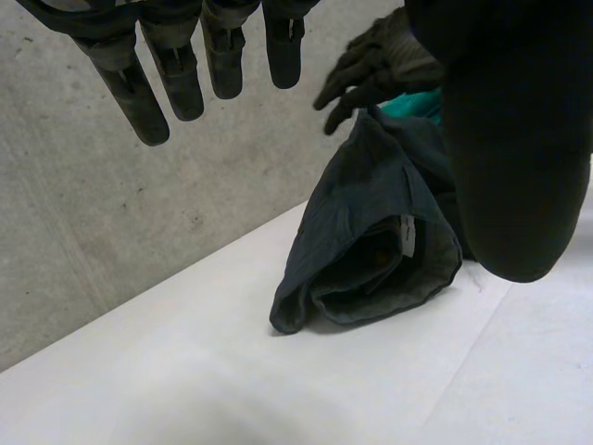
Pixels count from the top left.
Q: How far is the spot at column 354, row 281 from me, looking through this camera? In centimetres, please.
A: 37.9cm
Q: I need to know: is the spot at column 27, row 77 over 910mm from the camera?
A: nope
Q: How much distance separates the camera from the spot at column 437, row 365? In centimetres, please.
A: 27.6cm
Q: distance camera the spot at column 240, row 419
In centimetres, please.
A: 28.7cm
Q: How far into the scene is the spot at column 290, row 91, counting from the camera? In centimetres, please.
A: 86.6cm
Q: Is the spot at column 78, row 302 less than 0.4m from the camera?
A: nope
